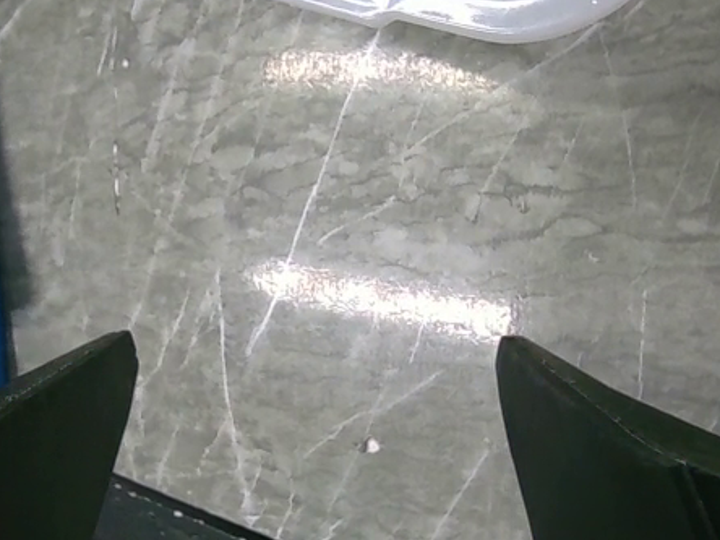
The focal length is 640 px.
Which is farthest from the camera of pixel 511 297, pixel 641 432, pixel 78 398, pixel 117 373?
pixel 511 297

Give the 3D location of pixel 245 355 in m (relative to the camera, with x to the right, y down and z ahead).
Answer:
(-0.061, 0.046, 0.340)

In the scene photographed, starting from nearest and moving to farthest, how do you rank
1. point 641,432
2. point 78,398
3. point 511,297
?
point 641,432, point 78,398, point 511,297

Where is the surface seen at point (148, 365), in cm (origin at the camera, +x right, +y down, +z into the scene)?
(-12.7, 5.7, 37.7)

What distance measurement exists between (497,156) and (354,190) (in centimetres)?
6.8

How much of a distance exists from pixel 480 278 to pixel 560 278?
3.3 centimetres

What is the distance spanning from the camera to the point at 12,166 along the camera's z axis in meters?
0.41

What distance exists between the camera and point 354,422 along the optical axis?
1.033 feet

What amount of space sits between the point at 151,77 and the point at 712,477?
0.34 meters

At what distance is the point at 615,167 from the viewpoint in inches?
9.56

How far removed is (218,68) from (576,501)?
0.28m

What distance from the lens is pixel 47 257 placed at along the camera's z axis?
15.95 inches

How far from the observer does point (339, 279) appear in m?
0.31

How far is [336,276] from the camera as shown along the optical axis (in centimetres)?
30.6

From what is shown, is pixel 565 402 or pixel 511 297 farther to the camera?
pixel 511 297

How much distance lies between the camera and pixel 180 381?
36.6 centimetres

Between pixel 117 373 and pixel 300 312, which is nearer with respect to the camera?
pixel 117 373

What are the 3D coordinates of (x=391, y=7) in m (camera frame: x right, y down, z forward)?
(0.008, -0.068, 0.164)

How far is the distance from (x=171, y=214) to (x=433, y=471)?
193 mm

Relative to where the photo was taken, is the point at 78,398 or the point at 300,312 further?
the point at 300,312

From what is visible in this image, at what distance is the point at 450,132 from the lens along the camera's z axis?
0.27 meters

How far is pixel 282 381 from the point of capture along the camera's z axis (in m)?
0.33

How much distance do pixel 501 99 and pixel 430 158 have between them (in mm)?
38
